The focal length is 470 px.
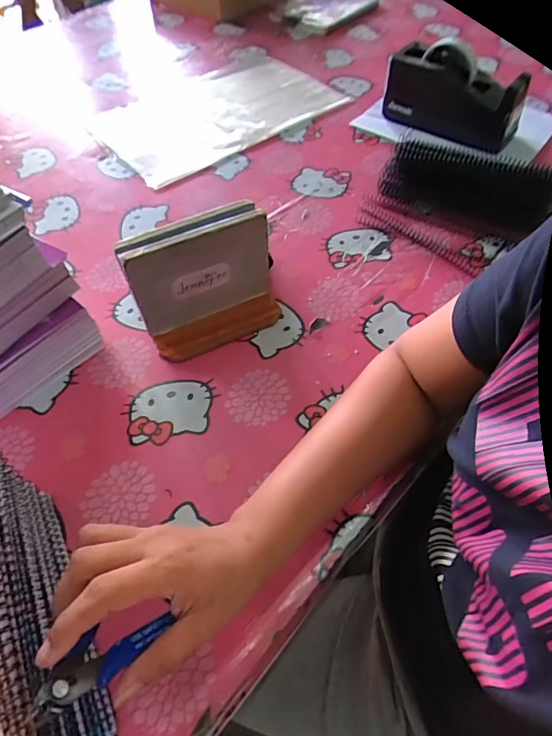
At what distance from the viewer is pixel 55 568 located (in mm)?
356

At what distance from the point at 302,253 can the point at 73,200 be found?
349 mm

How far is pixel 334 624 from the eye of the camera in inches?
19.02

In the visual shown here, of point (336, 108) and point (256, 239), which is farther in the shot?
point (336, 108)

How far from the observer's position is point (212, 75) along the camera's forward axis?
0.854 m

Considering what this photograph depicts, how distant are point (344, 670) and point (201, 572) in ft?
0.903

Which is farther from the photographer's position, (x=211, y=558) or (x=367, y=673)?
(x=367, y=673)

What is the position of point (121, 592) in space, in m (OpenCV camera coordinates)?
(-0.079, 0.115, 0.239)

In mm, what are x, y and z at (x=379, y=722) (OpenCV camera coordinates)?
(94, 322, 424)

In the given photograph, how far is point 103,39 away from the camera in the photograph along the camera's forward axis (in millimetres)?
1073

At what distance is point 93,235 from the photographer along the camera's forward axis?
0.632 meters

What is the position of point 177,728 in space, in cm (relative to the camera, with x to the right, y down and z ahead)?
(-7.0, 25.7, 33.2)

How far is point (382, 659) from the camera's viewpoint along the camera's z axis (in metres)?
0.440

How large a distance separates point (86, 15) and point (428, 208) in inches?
39.64

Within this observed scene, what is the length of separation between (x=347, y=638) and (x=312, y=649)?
0.041 meters

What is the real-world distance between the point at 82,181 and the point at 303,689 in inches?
27.83

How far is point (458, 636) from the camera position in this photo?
0.281 metres

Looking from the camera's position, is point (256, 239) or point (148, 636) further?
point (256, 239)

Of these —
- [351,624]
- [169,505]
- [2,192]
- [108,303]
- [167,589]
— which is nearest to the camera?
[167,589]

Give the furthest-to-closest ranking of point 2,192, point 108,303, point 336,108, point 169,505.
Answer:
point 336,108
point 108,303
point 169,505
point 2,192

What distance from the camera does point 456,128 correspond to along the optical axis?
2.303 feet

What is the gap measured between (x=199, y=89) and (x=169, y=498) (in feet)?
2.479

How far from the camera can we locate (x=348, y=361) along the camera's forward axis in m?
0.504
